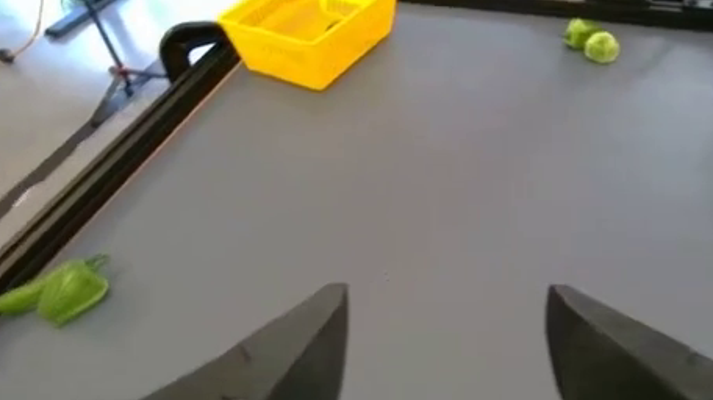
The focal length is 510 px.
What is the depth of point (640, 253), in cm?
32.4
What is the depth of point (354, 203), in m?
0.364
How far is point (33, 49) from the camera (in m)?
2.229
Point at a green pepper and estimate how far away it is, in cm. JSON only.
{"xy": [77, 288], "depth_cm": 30.2}
